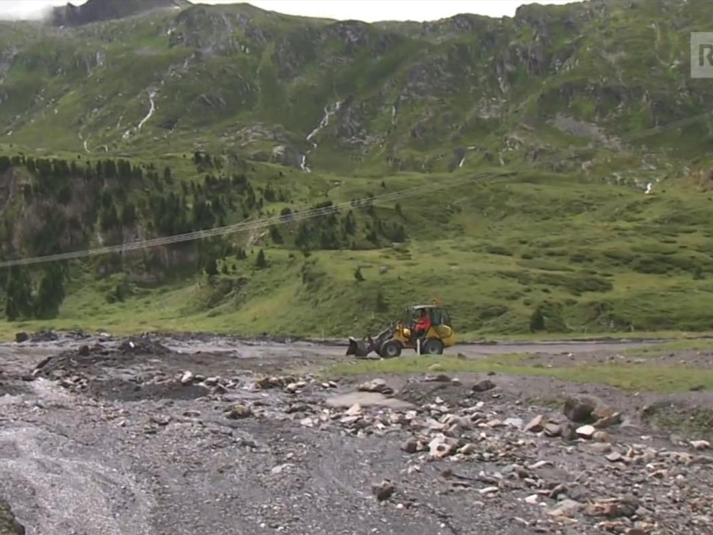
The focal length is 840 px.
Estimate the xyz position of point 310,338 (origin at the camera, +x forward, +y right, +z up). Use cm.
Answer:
(7458, -405, -627)

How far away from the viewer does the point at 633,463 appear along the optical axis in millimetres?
25343

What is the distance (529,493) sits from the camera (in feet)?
74.8

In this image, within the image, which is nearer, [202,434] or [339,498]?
[339,498]

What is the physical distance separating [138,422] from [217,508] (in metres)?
12.3

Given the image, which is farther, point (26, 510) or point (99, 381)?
point (99, 381)

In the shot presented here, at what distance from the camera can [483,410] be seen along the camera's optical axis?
33331 millimetres

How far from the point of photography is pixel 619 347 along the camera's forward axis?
2341 inches

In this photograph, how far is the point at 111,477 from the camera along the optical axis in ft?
81.9

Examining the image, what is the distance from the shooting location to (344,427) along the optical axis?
31.3m

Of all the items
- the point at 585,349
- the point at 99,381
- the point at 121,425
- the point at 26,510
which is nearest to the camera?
the point at 26,510

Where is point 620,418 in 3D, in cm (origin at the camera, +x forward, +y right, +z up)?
(3058, 938, -538)

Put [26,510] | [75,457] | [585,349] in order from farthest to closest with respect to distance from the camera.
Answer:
1. [585,349]
2. [75,457]
3. [26,510]

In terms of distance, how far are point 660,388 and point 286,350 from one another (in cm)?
3571

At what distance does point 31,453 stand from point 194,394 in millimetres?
12732

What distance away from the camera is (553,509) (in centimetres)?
2147

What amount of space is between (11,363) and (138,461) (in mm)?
34255

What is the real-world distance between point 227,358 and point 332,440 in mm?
29009

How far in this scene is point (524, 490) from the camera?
23057mm

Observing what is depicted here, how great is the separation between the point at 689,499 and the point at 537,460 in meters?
4.90

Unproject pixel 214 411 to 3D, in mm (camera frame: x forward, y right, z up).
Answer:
(35776, -6088, -6180)

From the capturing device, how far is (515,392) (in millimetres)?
35996

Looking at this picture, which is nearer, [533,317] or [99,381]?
[99,381]
